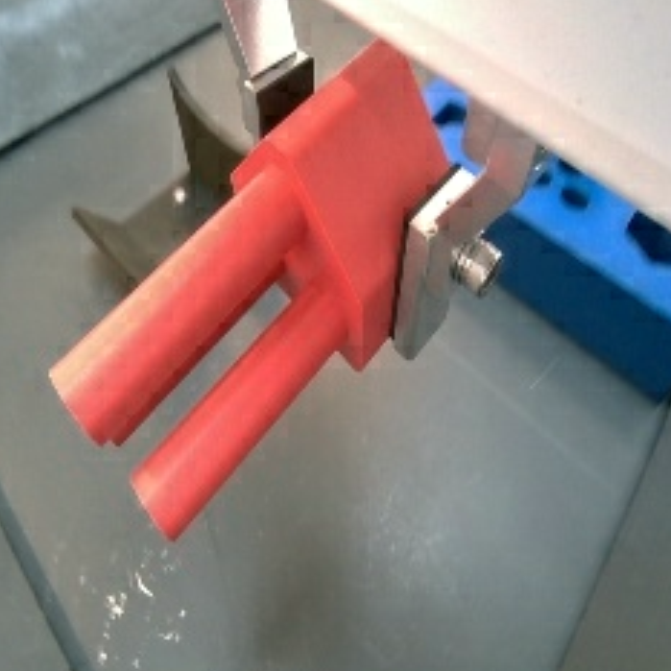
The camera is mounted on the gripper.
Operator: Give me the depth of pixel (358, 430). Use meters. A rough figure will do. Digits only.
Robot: 0.28
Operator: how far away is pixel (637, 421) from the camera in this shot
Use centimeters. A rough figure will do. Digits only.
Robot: 28
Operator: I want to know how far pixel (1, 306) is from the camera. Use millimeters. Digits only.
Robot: 327
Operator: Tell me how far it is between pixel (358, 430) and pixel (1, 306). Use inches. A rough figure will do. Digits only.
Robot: 11
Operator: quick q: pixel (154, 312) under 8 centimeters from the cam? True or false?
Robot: False
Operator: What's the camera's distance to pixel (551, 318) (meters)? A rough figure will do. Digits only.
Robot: 0.31
